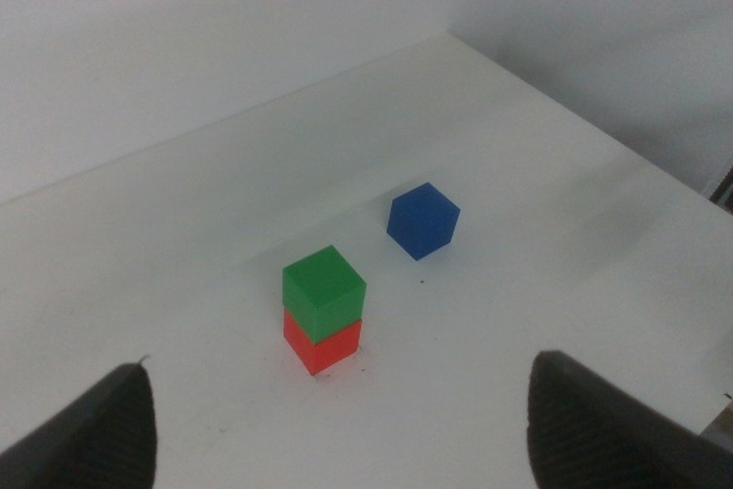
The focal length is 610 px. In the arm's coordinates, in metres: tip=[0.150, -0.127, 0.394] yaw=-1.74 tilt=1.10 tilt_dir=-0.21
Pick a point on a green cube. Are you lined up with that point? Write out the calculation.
Green cube: at (323, 284)
Going straight down, the gripper lands: below the picture
Error right in the picture ~ 0.013 m
Error up in the picture ~ 0.242 m
Picture right, in the arm's axes = (cos(yaw), sin(yaw)) = (cos(-1.74), sin(-1.74)) = (-0.168, -0.986)
Picture up, in the arm's axes = (-sin(yaw), cos(yaw)) = (0.986, -0.168)
Move = error right * picture right + error up * picture up = 0.013 * (-0.168, -0.986) + 0.242 * (0.986, -0.168) = (0.236, -0.053) m
New position = tip + move = (0.150, -0.127) + (0.236, -0.053) = (0.386, -0.180) m
Length of the move = sqrt(0.236**2 + (-0.053)**2) = 0.242 m
Lined up (within 0.02 m)? 0.242 >= 0.02, so no
